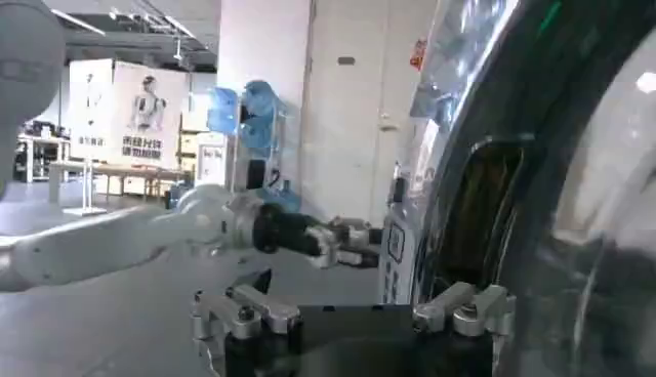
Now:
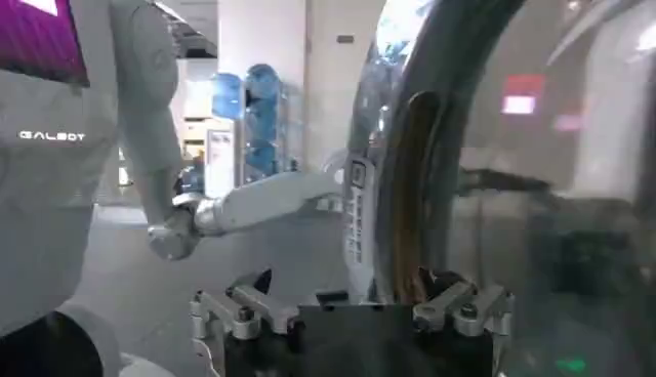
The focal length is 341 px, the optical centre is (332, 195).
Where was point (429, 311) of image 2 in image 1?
on the gripper
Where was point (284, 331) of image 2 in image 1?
on the gripper
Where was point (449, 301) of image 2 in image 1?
on the gripper
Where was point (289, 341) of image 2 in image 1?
on the gripper
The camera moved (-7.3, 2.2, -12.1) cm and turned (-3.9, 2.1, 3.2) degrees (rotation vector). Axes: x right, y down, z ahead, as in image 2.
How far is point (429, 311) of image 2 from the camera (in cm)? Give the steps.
Same point in image 1: it moves with the camera, so can't triangulate
Depth by eye: about 12.6 cm
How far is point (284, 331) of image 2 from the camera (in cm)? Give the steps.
Same point in image 1: it moves with the camera, so can't triangulate
Depth by eye: about 12.6 cm
